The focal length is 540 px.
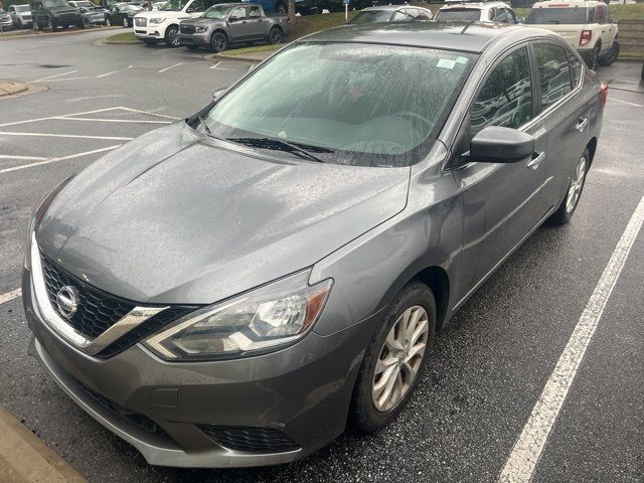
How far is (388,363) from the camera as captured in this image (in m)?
2.34

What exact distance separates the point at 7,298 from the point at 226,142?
1.84 metres

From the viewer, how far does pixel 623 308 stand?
3500 mm

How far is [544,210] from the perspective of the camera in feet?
12.8

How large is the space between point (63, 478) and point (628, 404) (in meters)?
2.60

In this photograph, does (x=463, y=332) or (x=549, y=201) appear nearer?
(x=463, y=332)

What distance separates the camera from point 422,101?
9.14 feet

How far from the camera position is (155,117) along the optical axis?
8.93 m

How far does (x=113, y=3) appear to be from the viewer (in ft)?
119

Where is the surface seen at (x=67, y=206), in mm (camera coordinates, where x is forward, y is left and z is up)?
(2398, 1137, 155)

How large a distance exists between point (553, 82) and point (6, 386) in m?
3.89

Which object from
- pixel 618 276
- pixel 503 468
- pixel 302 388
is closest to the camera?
pixel 302 388

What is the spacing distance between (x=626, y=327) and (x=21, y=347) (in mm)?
3550

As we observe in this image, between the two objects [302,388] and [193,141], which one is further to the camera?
[193,141]

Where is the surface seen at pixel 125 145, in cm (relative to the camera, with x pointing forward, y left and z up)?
(312, 114, 56)

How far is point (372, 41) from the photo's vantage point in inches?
127

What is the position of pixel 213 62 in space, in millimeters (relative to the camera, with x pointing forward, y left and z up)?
(16594, 3349, 5531)

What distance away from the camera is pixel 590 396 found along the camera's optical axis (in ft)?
8.89

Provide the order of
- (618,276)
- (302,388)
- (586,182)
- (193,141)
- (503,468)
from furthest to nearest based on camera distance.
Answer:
(586,182) > (618,276) > (193,141) > (503,468) > (302,388)

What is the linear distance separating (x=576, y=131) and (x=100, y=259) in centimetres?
354

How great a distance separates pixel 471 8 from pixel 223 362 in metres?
14.5

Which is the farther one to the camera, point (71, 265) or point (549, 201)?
point (549, 201)

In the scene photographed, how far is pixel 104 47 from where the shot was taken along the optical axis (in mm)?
21578
